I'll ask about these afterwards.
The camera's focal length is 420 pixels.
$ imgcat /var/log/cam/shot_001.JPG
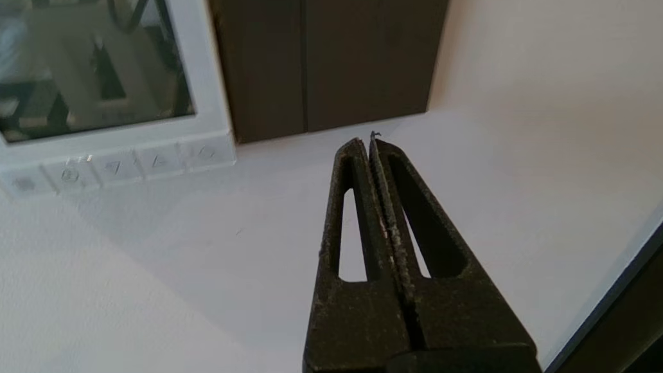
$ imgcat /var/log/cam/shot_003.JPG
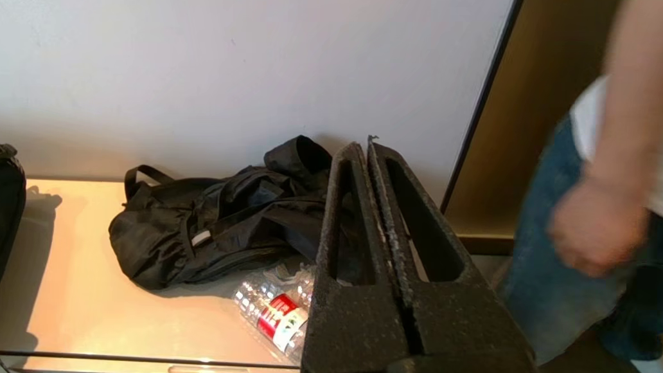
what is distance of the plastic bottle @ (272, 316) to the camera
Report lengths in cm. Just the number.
59.3
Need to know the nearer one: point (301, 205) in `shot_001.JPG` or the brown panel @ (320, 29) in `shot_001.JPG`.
brown panel @ (320, 29) in `shot_001.JPG`
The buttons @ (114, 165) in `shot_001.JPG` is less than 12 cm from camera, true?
no
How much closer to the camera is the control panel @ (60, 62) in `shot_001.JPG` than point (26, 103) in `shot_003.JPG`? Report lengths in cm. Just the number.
55.6
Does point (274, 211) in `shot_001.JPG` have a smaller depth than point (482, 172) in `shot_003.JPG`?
yes
